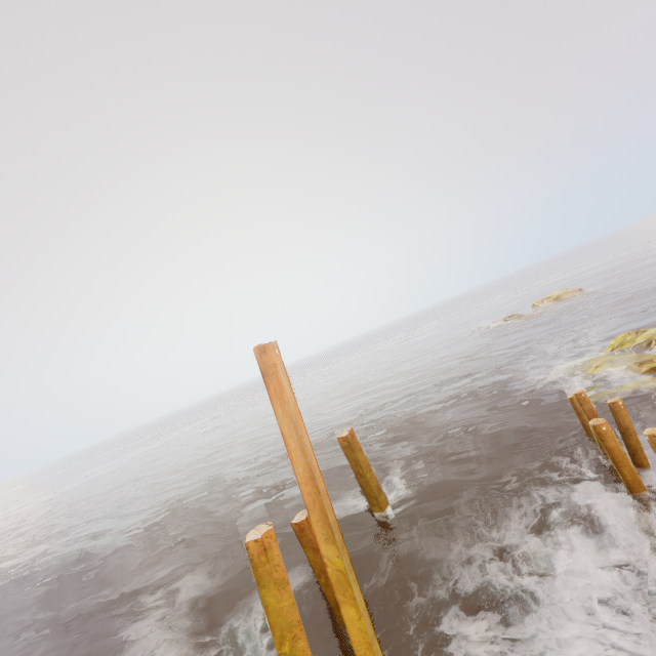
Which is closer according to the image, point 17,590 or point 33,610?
point 33,610

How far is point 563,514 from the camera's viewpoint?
24.7 ft

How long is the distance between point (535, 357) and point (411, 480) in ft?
45.7

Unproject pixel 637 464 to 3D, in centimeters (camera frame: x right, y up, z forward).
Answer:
(625, -277, 663)

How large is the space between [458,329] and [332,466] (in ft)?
143

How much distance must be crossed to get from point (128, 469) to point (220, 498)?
38.7m

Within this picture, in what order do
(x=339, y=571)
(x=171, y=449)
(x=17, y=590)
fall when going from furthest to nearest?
(x=171, y=449), (x=17, y=590), (x=339, y=571)

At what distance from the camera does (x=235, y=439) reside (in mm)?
36281

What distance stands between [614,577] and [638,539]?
1.07 metres

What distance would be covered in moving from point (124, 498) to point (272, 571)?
3228cm

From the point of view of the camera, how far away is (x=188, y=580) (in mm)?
11266

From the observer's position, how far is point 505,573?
21.8ft

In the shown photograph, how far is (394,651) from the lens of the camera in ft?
19.7

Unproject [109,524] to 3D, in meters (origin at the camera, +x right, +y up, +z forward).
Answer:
(-15.07, -13.52, 22.59)

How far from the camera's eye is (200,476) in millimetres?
25719

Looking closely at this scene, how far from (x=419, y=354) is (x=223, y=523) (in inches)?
1333

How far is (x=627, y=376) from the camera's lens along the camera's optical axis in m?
10.9

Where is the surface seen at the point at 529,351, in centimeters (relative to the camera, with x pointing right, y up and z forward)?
(1398, -160, 2277)

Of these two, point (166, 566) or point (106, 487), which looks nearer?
point (166, 566)

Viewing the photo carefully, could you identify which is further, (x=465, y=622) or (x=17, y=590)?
(x=17, y=590)

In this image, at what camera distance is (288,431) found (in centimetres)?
500

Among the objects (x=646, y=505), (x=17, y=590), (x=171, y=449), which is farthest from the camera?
(x=171, y=449)

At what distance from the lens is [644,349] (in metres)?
12.3
